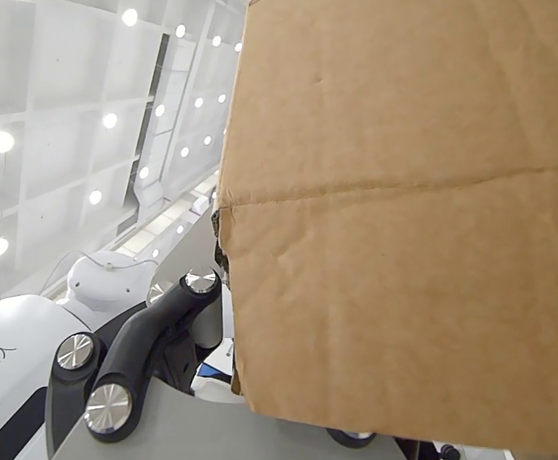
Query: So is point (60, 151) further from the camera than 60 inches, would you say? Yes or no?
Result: yes
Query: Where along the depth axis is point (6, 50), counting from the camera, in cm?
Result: 264.5 centimetres
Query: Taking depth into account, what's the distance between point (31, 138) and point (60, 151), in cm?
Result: 41.4 centimetres
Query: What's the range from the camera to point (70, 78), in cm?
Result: 336.3 centimetres
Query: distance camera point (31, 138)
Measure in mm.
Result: 3268 millimetres
